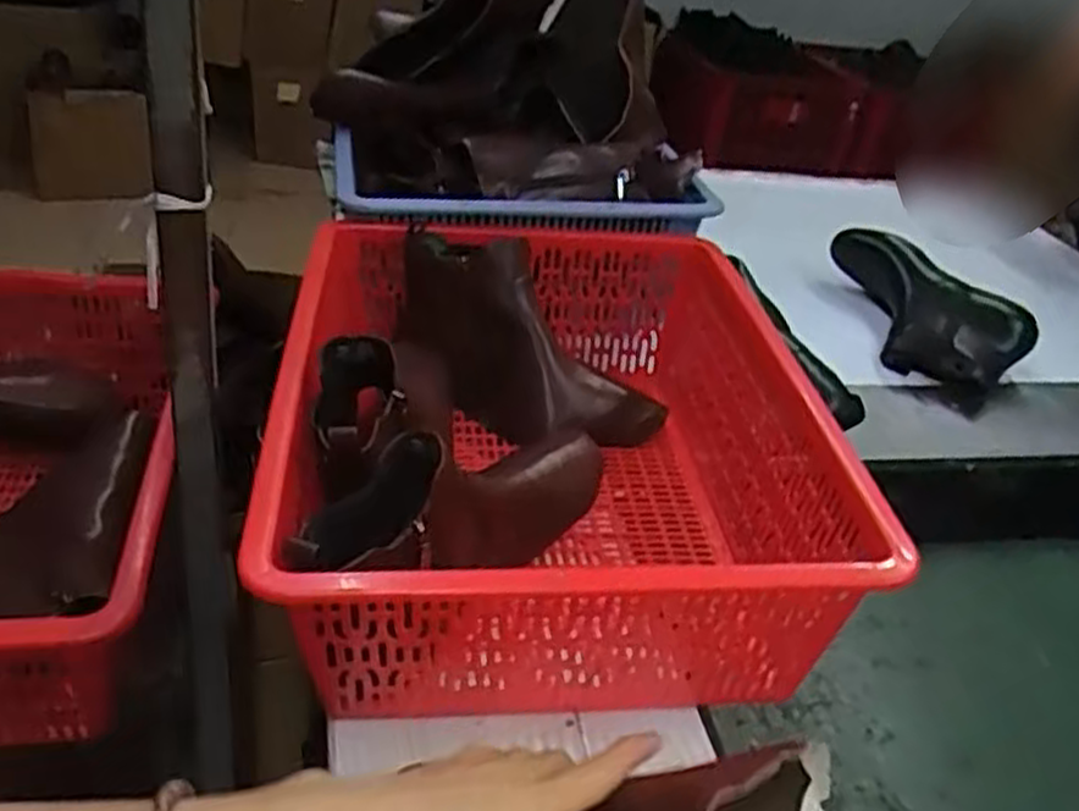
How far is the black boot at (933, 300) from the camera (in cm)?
110.3
